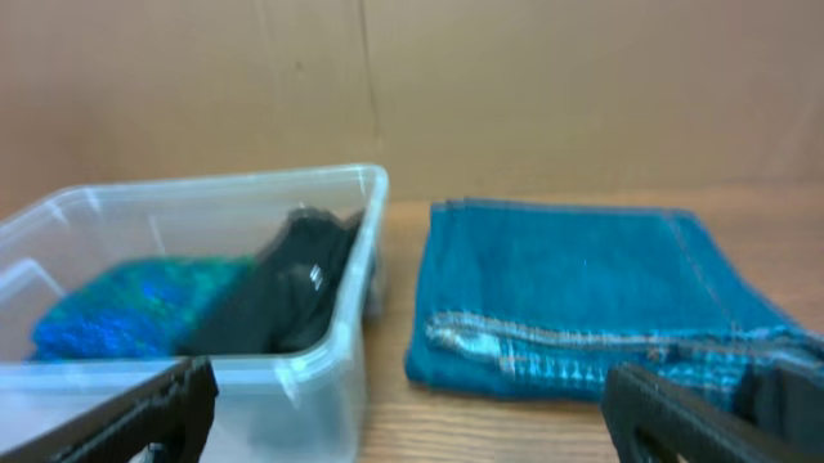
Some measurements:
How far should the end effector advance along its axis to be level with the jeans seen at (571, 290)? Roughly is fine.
25cm.

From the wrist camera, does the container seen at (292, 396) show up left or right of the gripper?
Easy: left.

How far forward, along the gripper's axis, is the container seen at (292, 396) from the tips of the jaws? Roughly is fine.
Roughly 11cm.

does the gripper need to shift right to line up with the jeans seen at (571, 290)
Yes.

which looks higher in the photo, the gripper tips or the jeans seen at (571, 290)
The jeans seen at (571, 290) is higher in the photo.

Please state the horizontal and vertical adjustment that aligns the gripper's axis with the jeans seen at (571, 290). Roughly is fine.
The gripper should go 15cm to the right and 13cm down.

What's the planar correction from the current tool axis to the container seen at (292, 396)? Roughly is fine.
Move 7cm to the left and 12cm down.

